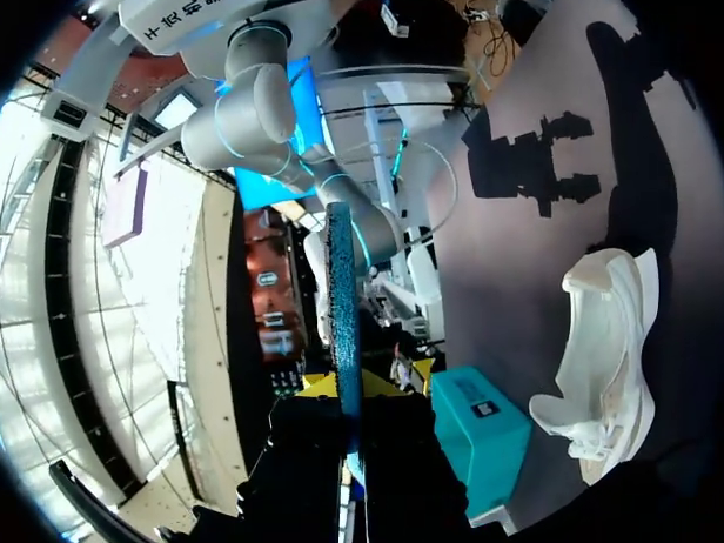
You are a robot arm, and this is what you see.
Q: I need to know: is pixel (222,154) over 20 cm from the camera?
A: yes
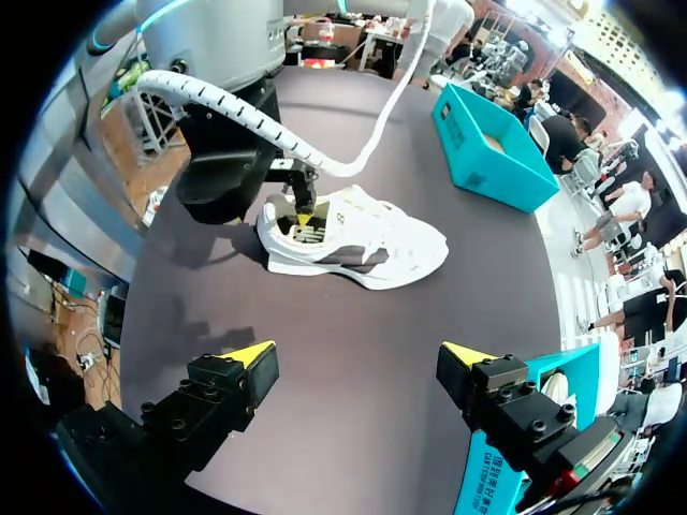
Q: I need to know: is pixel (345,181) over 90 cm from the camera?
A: no
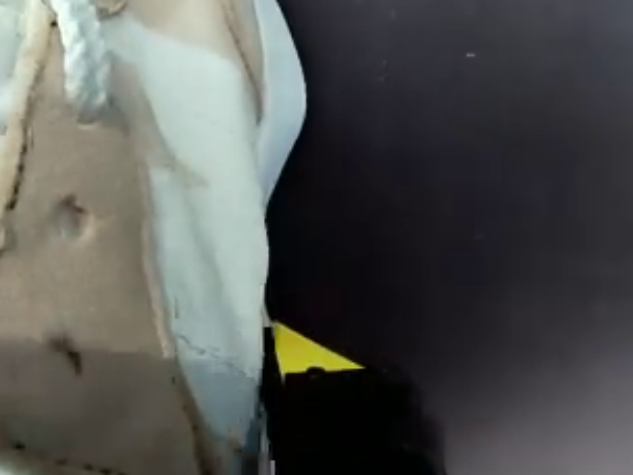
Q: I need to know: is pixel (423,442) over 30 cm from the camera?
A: no
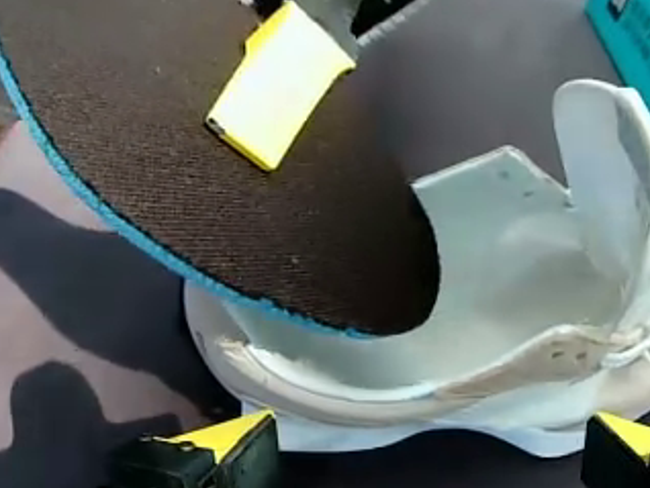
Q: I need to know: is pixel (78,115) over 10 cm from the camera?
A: no
